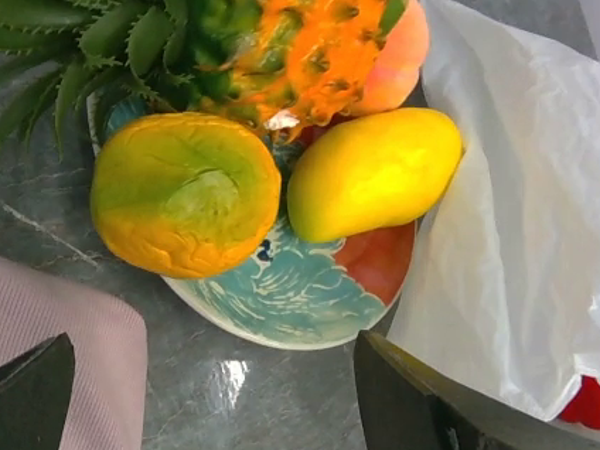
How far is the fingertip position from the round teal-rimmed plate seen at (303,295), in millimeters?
153
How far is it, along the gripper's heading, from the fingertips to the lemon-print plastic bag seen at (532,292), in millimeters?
86
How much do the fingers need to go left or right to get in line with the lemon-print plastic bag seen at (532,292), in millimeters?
right: 156
